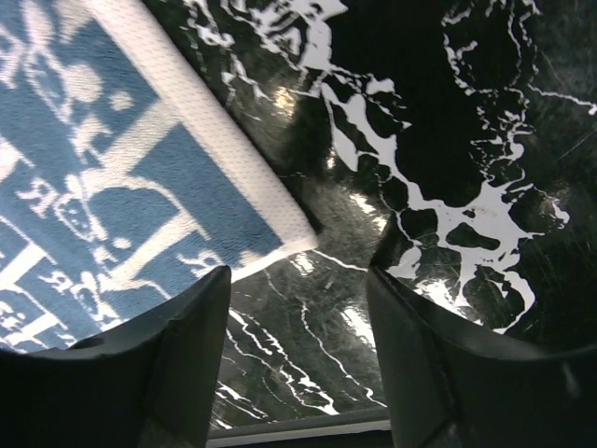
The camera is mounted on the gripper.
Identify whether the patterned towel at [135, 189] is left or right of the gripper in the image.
Left, I think.
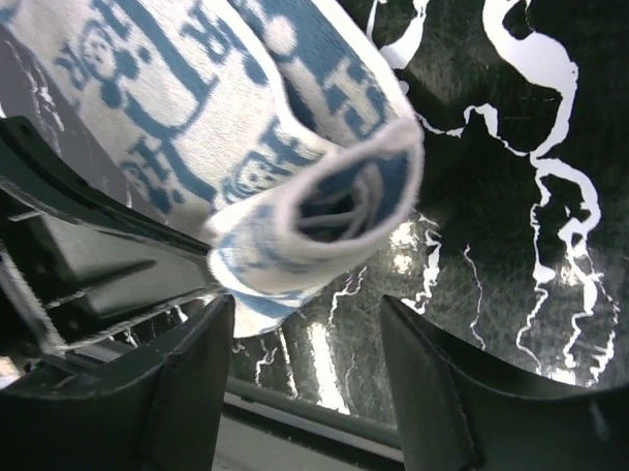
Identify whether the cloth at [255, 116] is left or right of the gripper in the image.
Left, I think.
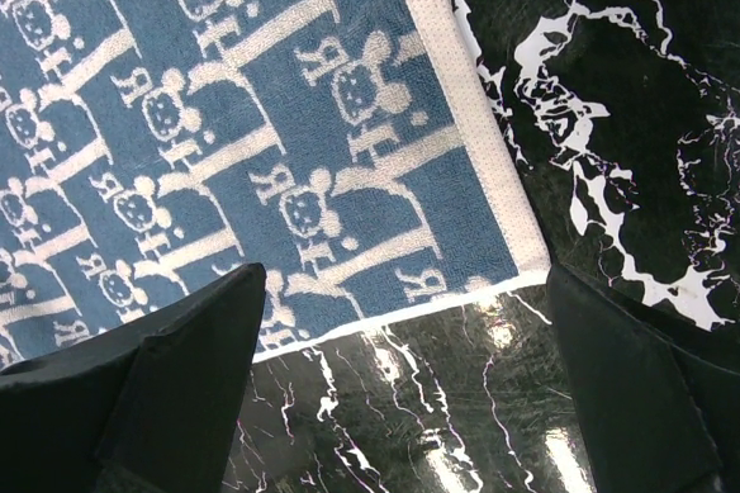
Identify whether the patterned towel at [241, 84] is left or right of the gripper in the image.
Left, I think.
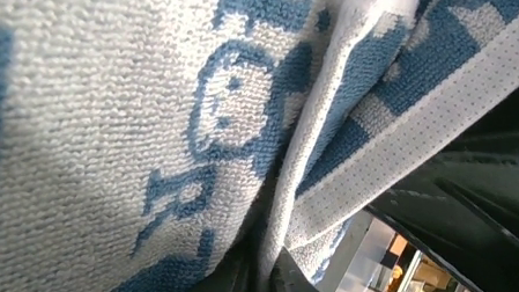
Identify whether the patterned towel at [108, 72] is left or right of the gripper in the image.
Left, I think.
